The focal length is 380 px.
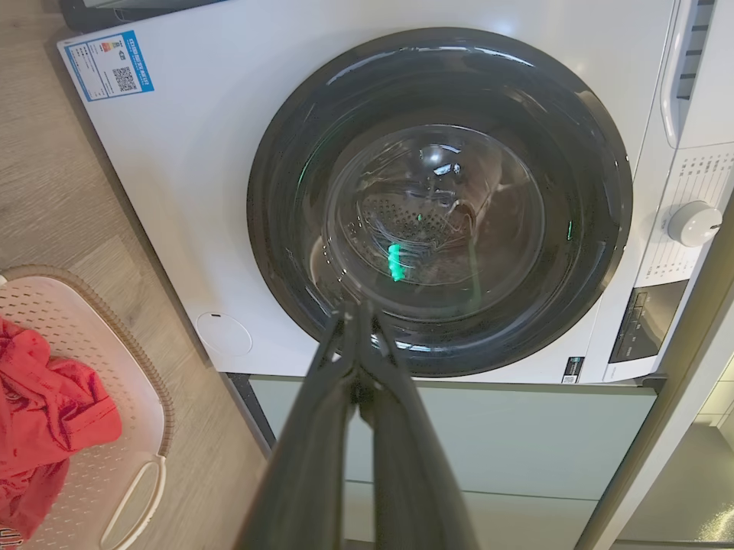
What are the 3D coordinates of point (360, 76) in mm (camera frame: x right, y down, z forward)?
(-7, -211, 388)

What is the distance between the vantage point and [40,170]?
1.517 ft

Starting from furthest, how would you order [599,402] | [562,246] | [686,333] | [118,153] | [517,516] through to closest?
[517,516], [599,402], [686,333], [118,153], [562,246]

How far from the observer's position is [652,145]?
0.409m

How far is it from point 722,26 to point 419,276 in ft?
1.425

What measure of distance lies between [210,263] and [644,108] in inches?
24.29

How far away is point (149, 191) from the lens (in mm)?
550

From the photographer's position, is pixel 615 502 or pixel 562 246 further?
pixel 615 502

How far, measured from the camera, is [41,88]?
0.460 meters

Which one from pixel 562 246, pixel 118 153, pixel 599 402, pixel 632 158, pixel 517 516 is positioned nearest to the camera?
pixel 632 158

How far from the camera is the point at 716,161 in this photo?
1.350ft

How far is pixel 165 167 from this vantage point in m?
0.521

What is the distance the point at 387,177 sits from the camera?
1.609ft

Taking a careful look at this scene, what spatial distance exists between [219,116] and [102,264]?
29.5cm

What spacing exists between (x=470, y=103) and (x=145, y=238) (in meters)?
0.558

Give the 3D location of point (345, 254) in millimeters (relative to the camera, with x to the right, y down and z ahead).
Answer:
(-33, -30, 558)

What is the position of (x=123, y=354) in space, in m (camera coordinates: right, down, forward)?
(-0.282, 0.092, 0.428)

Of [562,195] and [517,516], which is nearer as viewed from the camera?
[562,195]

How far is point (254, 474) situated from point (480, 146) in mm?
979

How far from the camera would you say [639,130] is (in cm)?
40.1

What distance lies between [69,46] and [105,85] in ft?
0.203

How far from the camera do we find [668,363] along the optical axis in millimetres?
631

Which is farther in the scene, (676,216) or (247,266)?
(247,266)
